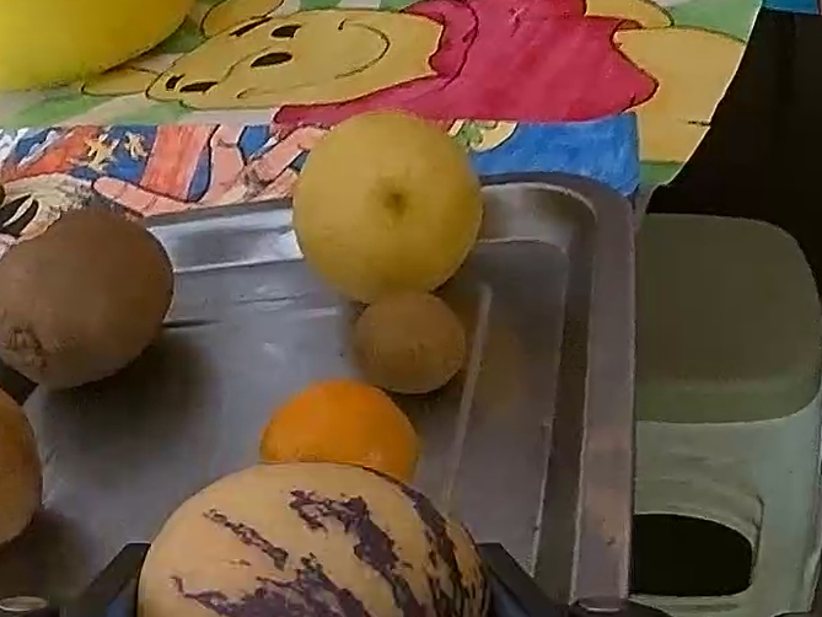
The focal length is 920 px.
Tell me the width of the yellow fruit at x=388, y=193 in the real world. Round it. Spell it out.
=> five centimetres
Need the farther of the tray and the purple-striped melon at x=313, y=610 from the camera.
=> the tray
